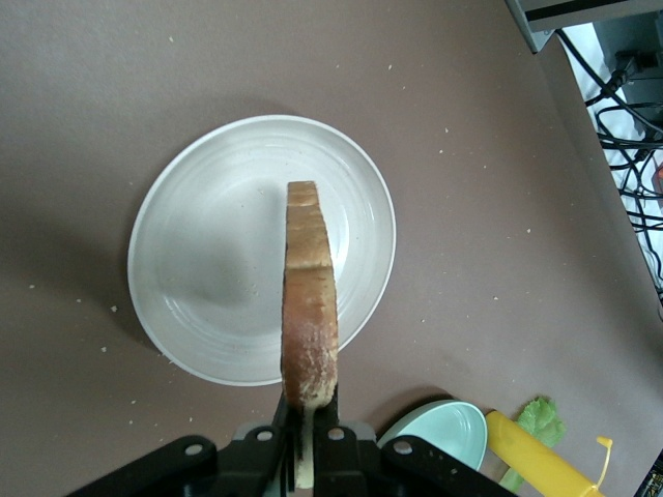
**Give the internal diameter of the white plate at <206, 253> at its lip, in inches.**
7.4 in

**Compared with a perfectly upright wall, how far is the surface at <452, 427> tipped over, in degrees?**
71°

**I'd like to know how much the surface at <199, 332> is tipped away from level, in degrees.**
15°

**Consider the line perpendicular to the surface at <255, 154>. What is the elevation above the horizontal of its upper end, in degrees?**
76°

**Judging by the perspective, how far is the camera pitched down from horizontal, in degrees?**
55°

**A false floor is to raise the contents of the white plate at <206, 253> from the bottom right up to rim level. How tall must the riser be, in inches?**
0.7 in

